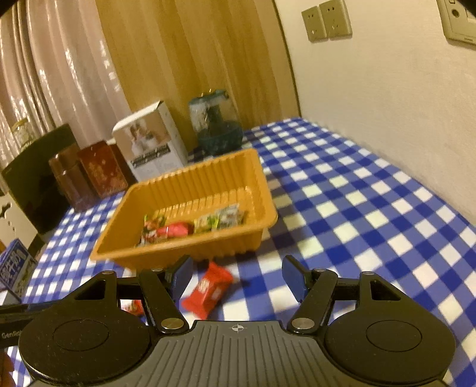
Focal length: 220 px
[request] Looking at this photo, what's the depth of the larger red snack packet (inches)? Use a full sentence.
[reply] From the lens, the larger red snack packet is about 9 inches away.
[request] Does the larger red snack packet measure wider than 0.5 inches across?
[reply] yes
